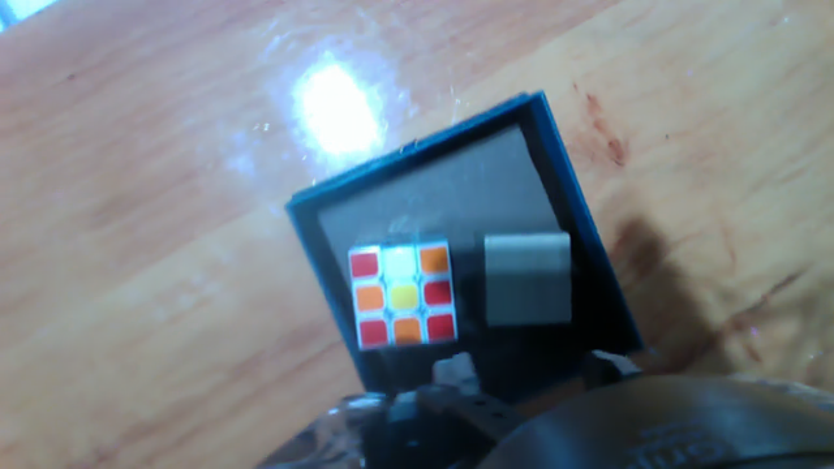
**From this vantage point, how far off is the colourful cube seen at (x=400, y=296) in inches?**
~12.7 inches

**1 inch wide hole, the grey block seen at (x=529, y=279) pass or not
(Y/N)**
N

